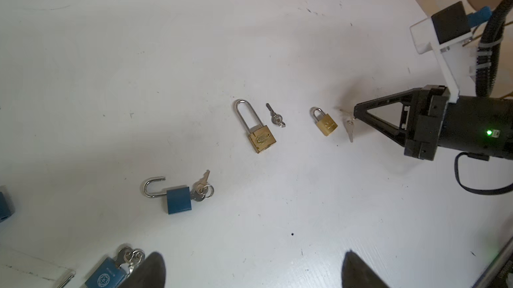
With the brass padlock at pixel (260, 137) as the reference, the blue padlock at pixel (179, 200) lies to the left in the picture.
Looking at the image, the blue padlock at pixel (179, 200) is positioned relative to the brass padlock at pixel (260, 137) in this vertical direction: down.
